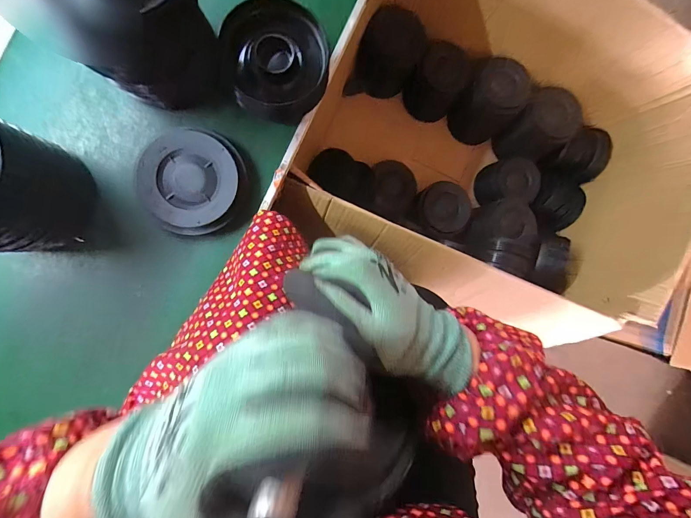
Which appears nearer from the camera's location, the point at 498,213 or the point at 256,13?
the point at 256,13

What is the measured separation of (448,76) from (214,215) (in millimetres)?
636

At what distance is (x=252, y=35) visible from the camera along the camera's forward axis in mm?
378

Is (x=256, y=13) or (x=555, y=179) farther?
(x=555, y=179)

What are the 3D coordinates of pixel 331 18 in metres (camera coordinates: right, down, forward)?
(-0.018, -0.328, 0.460)

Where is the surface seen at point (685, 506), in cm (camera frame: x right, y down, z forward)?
(21.9, 15.9, 21.4)

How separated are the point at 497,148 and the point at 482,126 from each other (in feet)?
0.273

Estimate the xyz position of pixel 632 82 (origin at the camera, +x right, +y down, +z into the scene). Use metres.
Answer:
(0.578, -0.355, 0.670)

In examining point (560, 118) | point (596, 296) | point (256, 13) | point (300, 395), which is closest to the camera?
point (300, 395)

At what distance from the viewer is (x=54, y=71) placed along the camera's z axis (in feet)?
1.299

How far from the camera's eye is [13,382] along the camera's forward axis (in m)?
0.394

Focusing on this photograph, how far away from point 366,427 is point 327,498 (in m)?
0.034

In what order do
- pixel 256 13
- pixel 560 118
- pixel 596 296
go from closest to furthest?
1. pixel 256 13
2. pixel 596 296
3. pixel 560 118

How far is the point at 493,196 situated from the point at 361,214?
1.613ft

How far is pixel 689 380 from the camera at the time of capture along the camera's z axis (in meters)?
1.419

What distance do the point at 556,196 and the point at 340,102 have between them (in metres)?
0.553

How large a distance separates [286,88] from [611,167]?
2.460 ft

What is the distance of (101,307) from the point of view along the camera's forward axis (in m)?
0.403

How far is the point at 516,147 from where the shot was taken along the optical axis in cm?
76.4

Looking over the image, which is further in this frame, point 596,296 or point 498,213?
point 498,213

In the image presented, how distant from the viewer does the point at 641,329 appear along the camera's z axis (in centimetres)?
100.2

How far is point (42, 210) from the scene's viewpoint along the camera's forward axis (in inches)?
12.94

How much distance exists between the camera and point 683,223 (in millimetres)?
589
